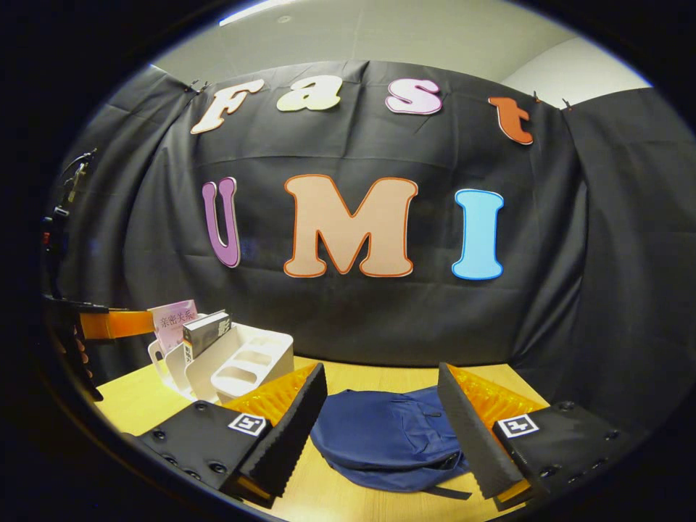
closer to camera: the spot at pixel (230, 388) or the spot at pixel (206, 275)?
The spot at pixel (230, 388).
Let me check the distance from the spot at pixel (206, 275) to the spot at pixel (459, 312).
32.2 in.
Tell me the distance from the camera to the spot at pixel (459, 312).
23.2 in.
Where along the depth axis is the spot at pixel (493, 222), counting from the camera?
22.3 in.
What's the distance to the spot at pixel (576, 349) from the camera position?
18.2 in.
